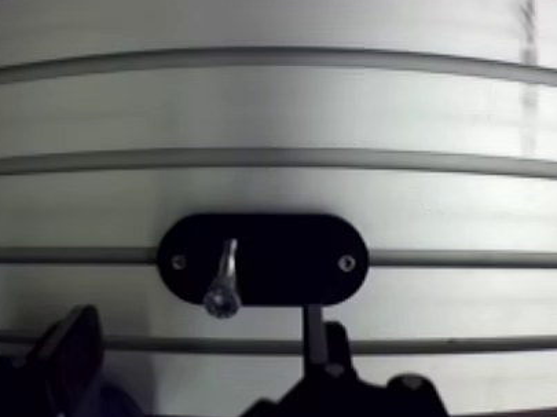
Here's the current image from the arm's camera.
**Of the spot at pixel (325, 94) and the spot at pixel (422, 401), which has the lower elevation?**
It's the spot at pixel (325, 94).

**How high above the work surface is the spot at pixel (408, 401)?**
It's 15.5 cm up.

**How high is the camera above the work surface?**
It's 25.8 cm up.

